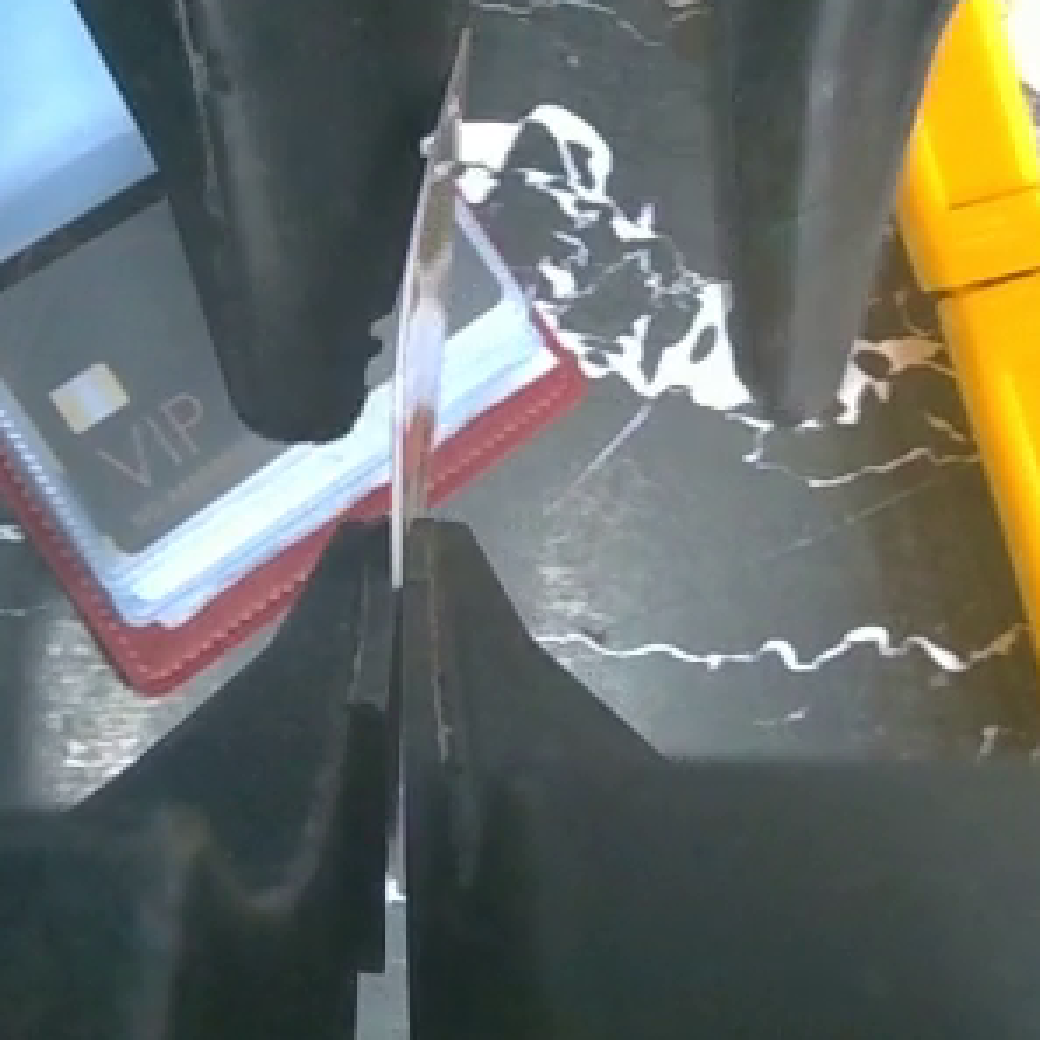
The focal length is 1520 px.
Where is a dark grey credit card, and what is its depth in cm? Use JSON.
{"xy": [85, 313], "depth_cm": 25.8}
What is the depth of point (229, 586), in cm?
26.3
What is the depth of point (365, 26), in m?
0.157
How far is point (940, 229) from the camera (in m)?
0.302
